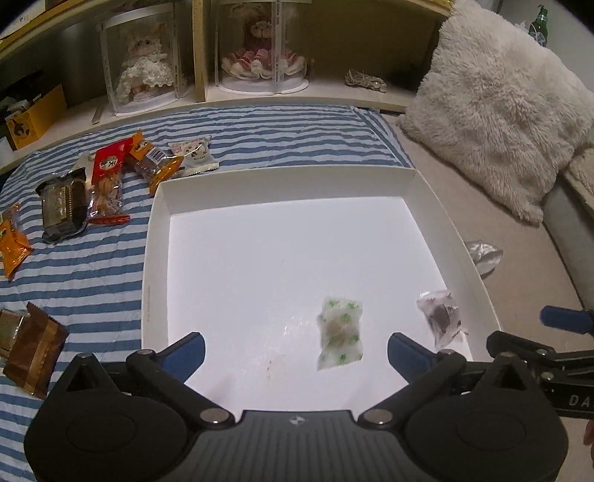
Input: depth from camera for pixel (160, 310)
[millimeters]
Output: 228 mm
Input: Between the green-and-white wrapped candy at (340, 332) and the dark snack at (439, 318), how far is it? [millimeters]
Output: 116 mm
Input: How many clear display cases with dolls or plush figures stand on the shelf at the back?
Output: Two
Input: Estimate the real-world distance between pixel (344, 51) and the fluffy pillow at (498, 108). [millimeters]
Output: 463 mm
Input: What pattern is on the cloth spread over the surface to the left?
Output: Blue and white stripes
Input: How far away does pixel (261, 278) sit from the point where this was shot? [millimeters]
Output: 273 mm
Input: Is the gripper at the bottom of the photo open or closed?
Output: The gripper is open, with its two fingers apart.
